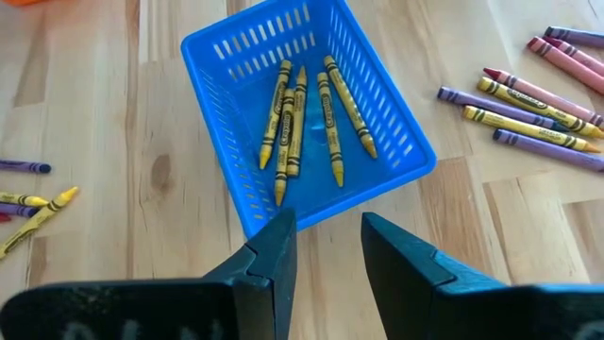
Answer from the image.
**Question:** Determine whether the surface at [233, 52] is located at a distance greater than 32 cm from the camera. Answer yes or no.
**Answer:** no

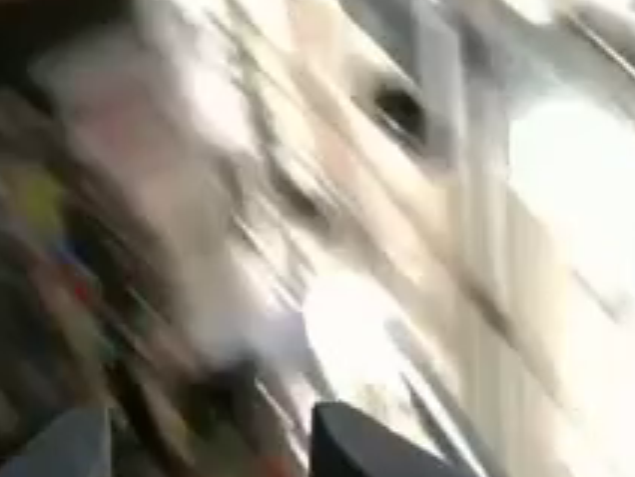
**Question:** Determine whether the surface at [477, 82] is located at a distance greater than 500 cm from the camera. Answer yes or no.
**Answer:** no

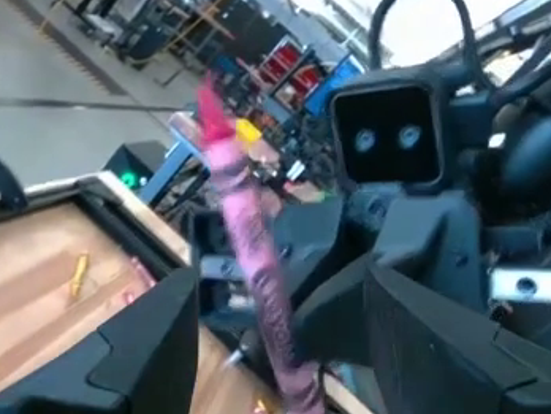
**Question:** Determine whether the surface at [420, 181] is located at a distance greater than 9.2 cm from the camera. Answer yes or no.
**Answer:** yes

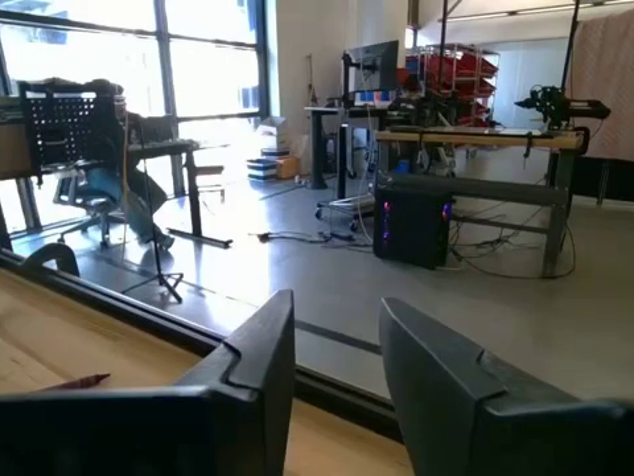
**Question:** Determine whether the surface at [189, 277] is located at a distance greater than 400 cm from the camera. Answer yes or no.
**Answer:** no

